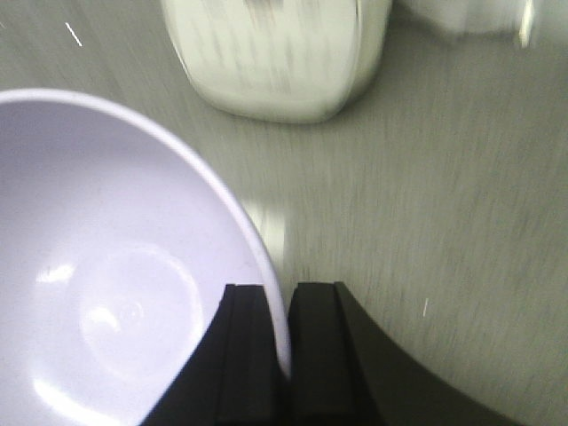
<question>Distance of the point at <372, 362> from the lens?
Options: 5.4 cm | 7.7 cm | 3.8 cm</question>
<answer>7.7 cm</answer>
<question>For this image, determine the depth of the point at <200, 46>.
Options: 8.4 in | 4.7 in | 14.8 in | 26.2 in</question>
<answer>14.8 in</answer>
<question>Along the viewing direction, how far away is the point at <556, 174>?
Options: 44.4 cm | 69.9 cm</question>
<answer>44.4 cm</answer>
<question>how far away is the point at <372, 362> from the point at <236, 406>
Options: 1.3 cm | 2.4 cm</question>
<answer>2.4 cm</answer>
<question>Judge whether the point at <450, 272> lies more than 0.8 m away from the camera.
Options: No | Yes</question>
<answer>No</answer>
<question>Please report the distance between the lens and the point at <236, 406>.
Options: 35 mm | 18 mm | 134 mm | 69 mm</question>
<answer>69 mm</answer>
